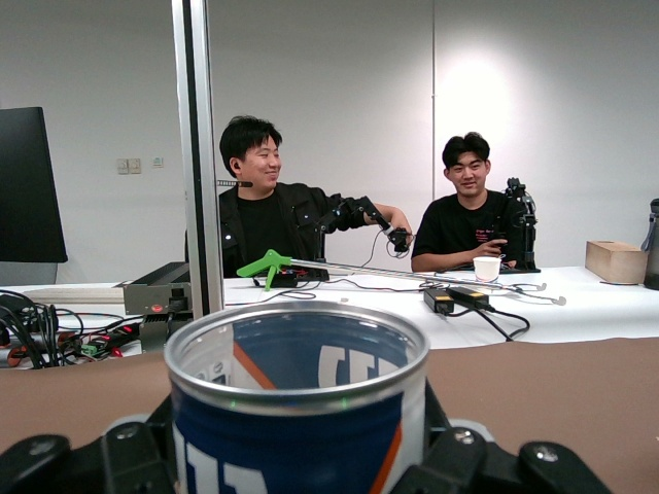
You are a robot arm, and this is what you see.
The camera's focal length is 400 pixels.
- the can at (299,396) fingertip range: 7.4cm.
